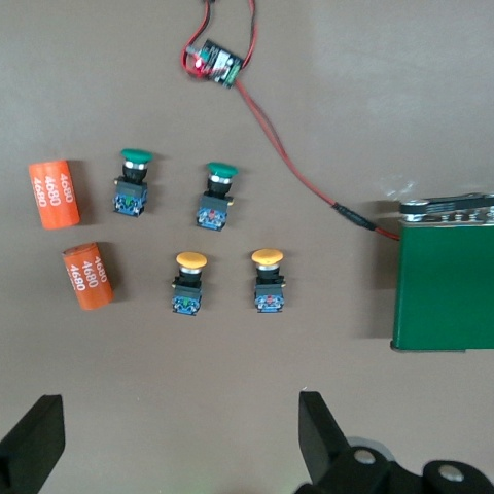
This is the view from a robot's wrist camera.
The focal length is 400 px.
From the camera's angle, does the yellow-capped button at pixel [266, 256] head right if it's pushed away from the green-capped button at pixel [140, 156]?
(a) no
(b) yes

(b) yes

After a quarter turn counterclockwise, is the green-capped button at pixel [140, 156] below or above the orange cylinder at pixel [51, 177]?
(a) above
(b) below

(a) above

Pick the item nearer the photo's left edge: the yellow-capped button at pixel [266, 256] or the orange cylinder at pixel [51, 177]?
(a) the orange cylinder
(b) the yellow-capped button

(a) the orange cylinder

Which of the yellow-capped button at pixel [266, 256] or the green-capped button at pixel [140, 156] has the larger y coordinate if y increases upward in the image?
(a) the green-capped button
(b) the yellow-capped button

(a) the green-capped button

